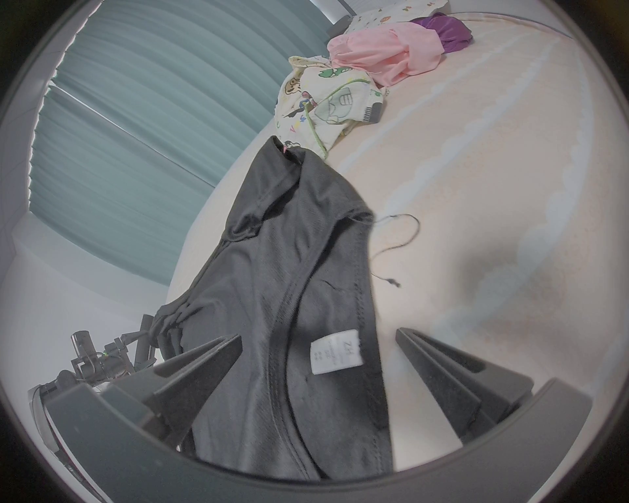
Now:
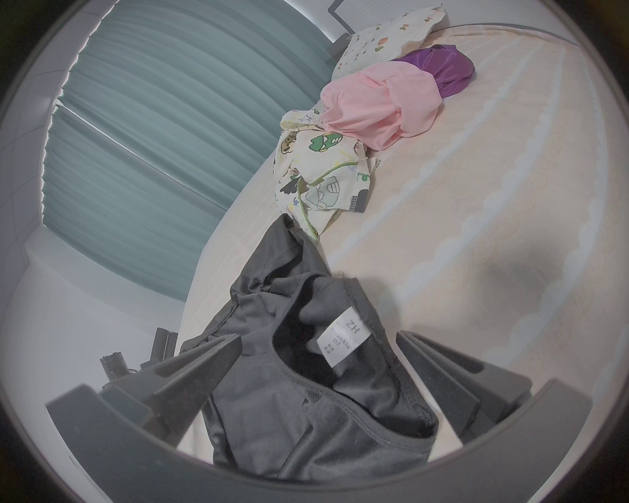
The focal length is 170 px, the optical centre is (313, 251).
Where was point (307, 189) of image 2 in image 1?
[317, 104]
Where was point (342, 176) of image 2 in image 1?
[356, 89]
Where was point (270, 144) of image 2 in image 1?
[264, 121]
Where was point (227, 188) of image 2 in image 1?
[218, 166]
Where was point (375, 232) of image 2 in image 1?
[395, 129]
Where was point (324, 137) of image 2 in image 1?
[334, 69]
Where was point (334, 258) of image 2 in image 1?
[348, 163]
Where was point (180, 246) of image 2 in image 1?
[167, 228]
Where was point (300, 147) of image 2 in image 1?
[308, 77]
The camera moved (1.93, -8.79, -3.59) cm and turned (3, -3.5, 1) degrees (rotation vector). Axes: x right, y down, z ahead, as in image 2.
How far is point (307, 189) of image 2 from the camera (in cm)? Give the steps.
Match in image 1: (317, 104)
Lens distortion: too large to triangulate
Depth ~ 21.6 cm
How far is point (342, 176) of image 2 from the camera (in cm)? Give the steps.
Match in image 1: (356, 89)
Lens distortion: too large to triangulate
Depth ~ 18.4 cm
